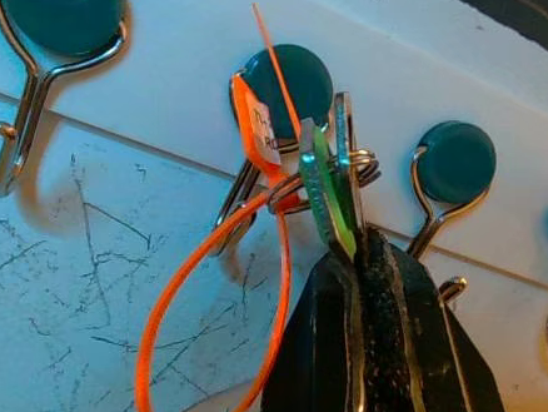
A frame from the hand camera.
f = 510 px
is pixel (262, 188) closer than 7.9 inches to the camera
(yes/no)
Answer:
Yes
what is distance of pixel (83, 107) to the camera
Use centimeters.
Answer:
About 11.5 centimeters
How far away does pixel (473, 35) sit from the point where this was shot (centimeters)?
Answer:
About 13.6 centimeters
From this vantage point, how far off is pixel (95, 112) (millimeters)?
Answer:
About 115 millimeters
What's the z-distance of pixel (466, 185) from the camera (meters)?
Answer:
About 0.133 meters
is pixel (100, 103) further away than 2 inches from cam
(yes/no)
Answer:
Yes
